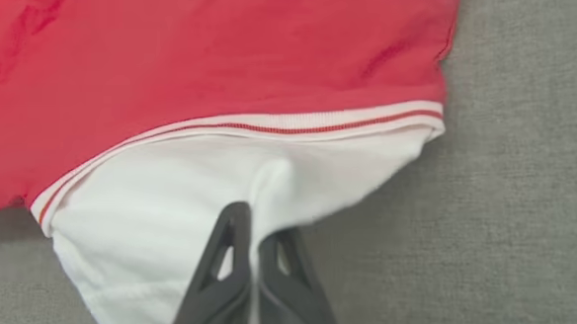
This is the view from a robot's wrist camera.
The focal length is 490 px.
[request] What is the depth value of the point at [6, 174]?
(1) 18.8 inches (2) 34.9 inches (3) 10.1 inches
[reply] 3
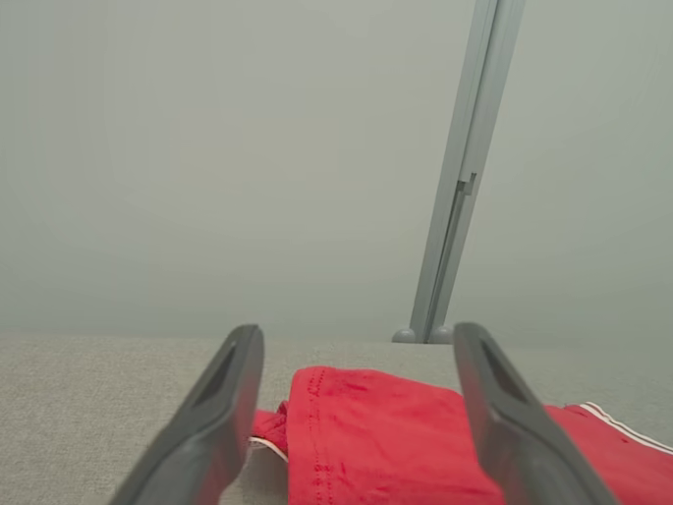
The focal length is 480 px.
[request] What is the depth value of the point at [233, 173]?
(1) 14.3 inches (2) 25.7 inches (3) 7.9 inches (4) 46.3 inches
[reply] 2
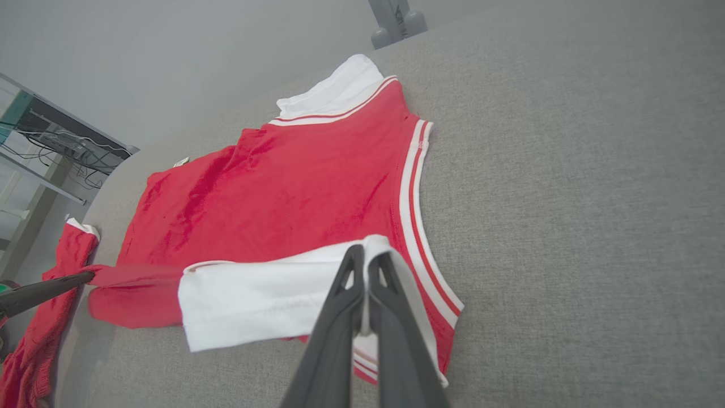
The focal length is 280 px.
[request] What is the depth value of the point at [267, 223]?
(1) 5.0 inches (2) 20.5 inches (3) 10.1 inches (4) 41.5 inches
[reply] 3
